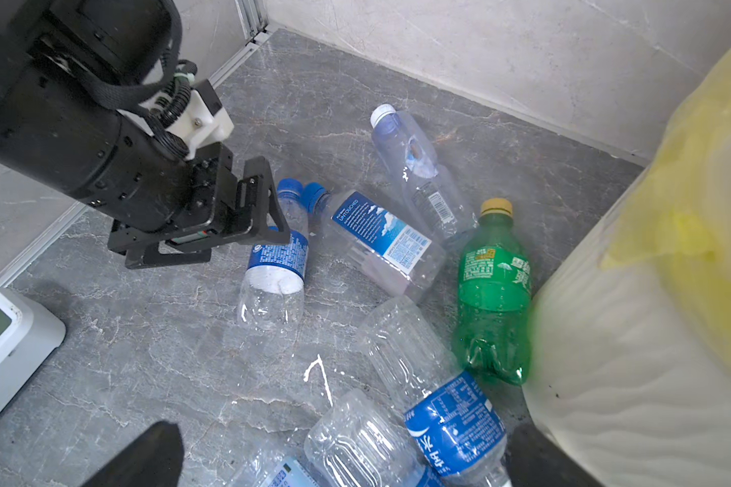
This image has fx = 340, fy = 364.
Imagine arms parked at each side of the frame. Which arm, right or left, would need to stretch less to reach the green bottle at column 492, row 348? right
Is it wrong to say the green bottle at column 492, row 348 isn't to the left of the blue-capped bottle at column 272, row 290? no
